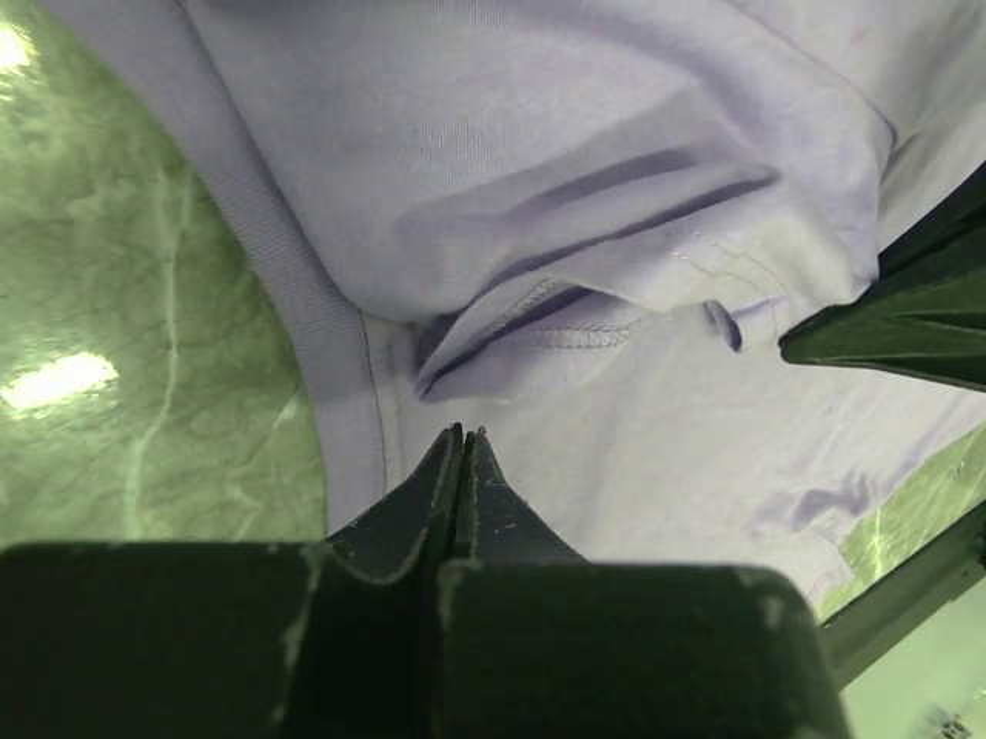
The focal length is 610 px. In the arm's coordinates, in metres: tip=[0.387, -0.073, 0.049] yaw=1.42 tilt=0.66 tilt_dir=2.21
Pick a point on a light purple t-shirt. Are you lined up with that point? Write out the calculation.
Light purple t-shirt: at (543, 222)
Where the gripper would land, going straight down: (426, 400)
Gap right in the image ≈ 0.027 m
Gap up in the image ≈ 0.051 m
Image right, in the arm's axes = (cos(yaw), sin(yaw)) = (cos(1.42), sin(1.42)) = (0.150, 0.989)
Image up, in the arm's axes = (-sin(yaw), cos(yaw)) = (-0.989, 0.150)
Move = gap right × image right + gap up × image up = 0.027 × (0.150, 0.989) + 0.051 × (-0.989, 0.150) = (-0.046, 0.034) m
Goal = tip + move = (0.387, -0.073) + (-0.046, 0.034) = (0.341, -0.039) m
Distance to move = √((-0.046)² + 0.034²) = 0.057 m
Lined up (within 0.02 m)? 0.057 ≥ 0.02, so no
